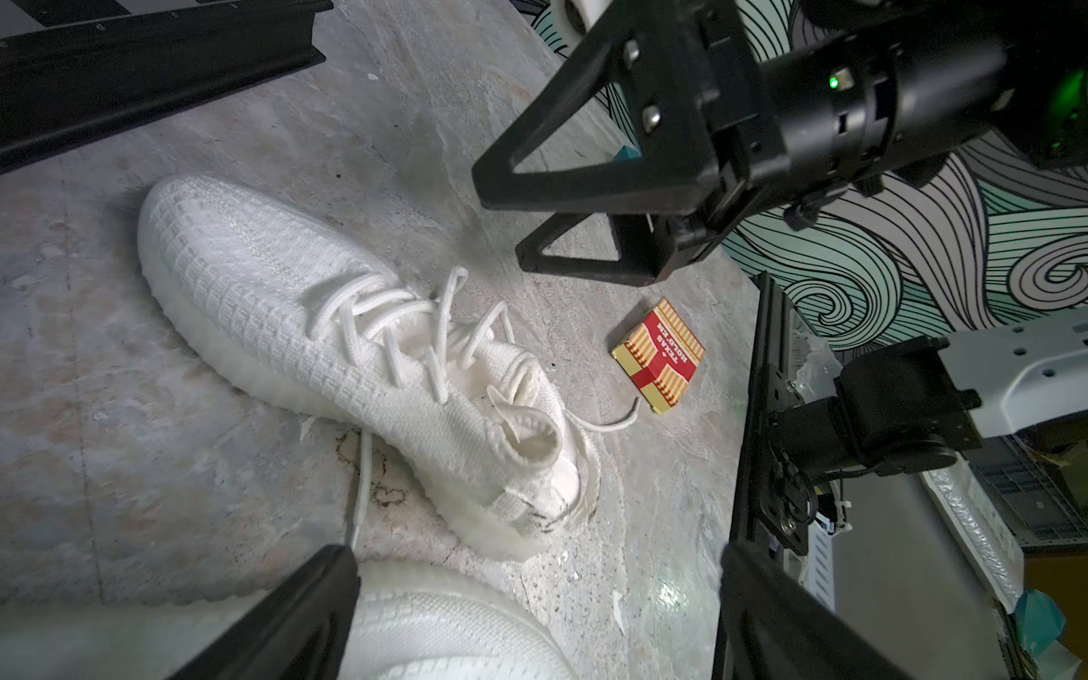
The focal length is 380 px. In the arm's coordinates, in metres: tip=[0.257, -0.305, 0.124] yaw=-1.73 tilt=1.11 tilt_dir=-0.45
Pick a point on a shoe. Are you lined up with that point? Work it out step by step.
Shoe: at (292, 310)
Where the gripper would land, going straight down: (427, 580)
Error right in the image: about -0.078 m
Error up in the image: about 0.089 m
Image right, in the arm's axes = (cos(yaw), sin(yaw)) = (cos(-1.73), sin(-1.73)) = (-0.159, -0.987)
Image up, in the arm's axes = (-sin(yaw), cos(yaw)) = (0.987, -0.159)
Move = error right * image right + error up * image up = -0.078 * (-0.159, -0.987) + 0.089 * (0.987, -0.159) = (0.100, 0.063) m
Target = tip + move = (0.257, -0.305) + (0.100, 0.063) = (0.357, -0.242) m
Length of the move = sqrt(0.100^2 + 0.063^2) = 0.118 m
Lined up (within 0.02 m)? 0.118 >= 0.02, so no
